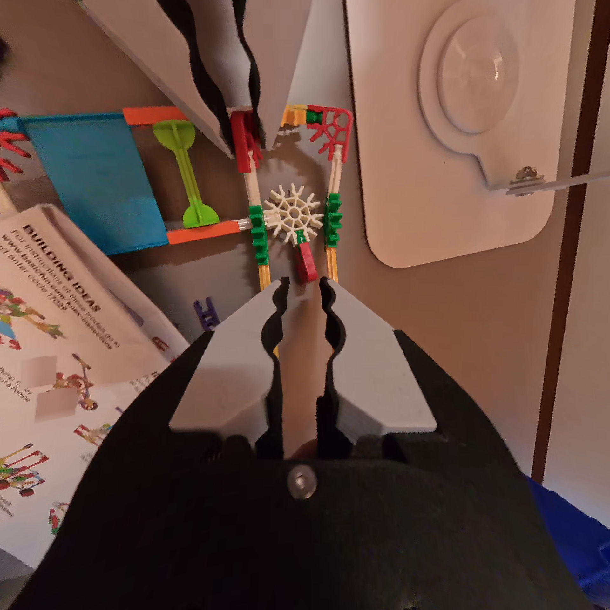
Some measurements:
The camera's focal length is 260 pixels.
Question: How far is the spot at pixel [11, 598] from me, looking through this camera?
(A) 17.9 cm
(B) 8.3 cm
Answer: A

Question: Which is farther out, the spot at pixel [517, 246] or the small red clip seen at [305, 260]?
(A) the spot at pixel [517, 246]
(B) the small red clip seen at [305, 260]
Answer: A

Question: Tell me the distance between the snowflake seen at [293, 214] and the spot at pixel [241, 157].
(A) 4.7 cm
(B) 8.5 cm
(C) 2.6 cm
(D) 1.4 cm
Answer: A

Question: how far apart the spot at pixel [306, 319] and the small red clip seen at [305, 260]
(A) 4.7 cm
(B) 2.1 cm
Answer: A

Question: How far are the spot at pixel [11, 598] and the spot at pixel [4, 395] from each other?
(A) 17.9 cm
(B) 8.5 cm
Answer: A

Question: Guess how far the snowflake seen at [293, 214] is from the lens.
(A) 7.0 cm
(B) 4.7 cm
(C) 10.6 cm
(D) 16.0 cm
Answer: D

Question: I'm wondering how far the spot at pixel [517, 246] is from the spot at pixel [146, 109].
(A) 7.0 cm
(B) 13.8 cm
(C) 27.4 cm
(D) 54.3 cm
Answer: C

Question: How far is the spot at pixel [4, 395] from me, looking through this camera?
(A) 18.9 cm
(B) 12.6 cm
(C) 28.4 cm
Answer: B

